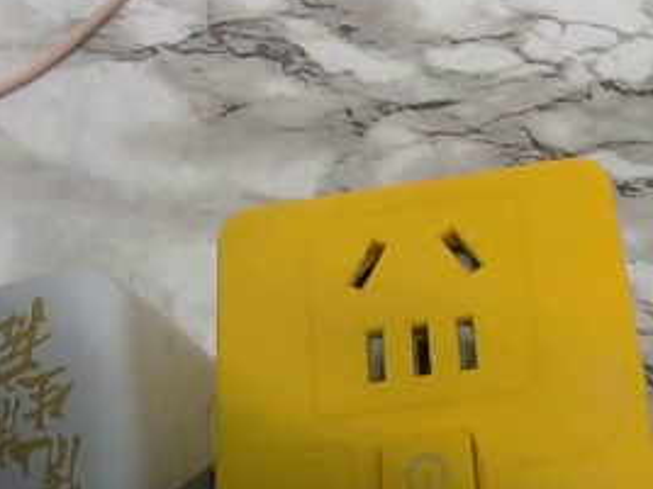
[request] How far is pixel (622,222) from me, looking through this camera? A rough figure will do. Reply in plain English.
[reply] Roughly 22 centimetres.
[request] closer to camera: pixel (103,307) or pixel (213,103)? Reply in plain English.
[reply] Pixel (103,307) is closer.
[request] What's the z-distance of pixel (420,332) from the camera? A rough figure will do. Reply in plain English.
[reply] Somewhere near 13 centimetres.
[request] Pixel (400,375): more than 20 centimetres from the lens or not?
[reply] no
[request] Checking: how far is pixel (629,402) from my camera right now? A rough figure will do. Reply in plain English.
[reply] Its depth is about 12 centimetres.
